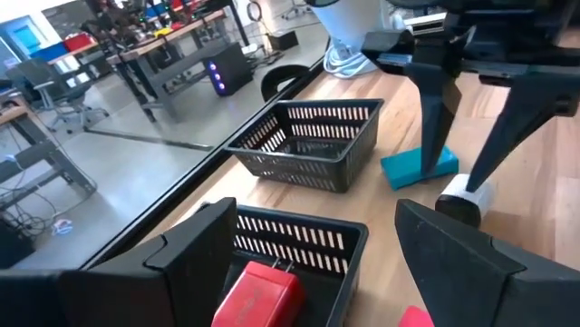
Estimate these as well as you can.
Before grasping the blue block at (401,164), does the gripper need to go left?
No.
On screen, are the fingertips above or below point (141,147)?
Below.
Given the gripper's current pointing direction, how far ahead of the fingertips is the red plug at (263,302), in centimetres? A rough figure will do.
About 5 centimetres.
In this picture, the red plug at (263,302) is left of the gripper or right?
Left.
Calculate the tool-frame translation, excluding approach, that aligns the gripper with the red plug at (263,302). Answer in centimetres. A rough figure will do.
Left: 3 centimetres and down: 10 centimetres.
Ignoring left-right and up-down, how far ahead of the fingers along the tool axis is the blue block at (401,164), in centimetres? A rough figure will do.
About 17 centimetres.
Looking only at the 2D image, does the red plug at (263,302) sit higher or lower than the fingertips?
Lower.
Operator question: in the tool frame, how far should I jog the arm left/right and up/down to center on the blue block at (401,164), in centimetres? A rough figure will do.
Right: 9 centimetres and down: 4 centimetres.
